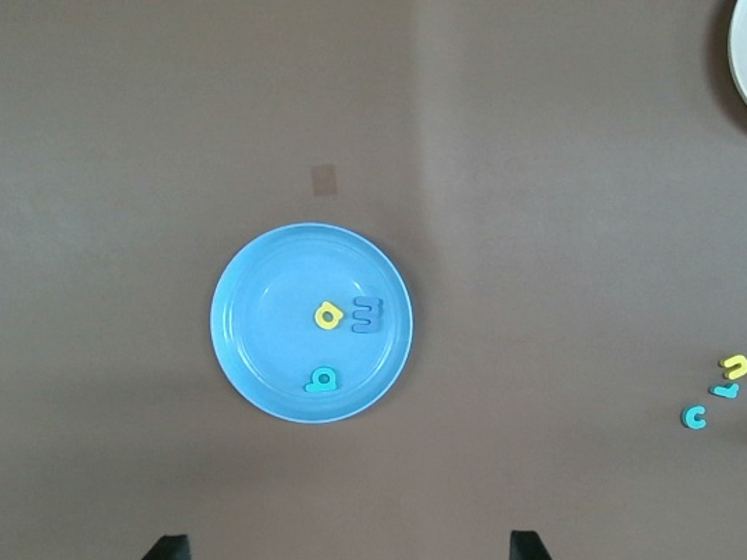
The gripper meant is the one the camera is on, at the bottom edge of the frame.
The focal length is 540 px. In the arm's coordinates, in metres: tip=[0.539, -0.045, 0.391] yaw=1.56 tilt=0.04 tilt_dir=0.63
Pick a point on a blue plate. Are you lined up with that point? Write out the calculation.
Blue plate: at (309, 316)
Where the gripper would land: (367, 354)
Gap right in the picture ≈ -0.057 m
Gap up in the picture ≈ 0.040 m
Picture right, in the arm's axes = (cos(yaw), sin(yaw)) = (cos(1.56), sin(1.56)) = (0.011, 1.000)
Picture up, in the arm's axes = (-sin(yaw), cos(yaw)) = (-1.000, 0.011)
Move = gap right × picture right + gap up × picture up = -0.057 × (0.011, 1.000) + 0.040 × (-1.000, 0.011) = (-0.041, -0.057) m
New position = tip + move = (0.539, -0.045) + (-0.041, -0.057) = (0.498, -0.102) m
Length of the move = √((-0.041)² + (-0.057)²) = 0.070 m
Lined up (within 0.02 m)? 0.070 ≥ 0.02, so no
